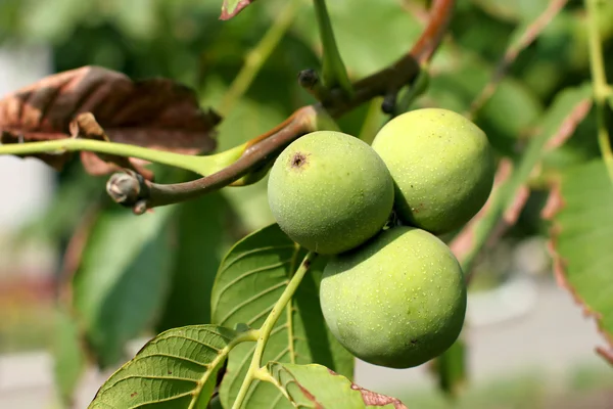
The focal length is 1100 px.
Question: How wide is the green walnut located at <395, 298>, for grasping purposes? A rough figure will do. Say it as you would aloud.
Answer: Four centimetres

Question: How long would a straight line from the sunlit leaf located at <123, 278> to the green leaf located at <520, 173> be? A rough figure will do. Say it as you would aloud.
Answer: Nineteen centimetres

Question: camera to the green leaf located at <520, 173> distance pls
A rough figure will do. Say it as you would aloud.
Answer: Forty-six centimetres

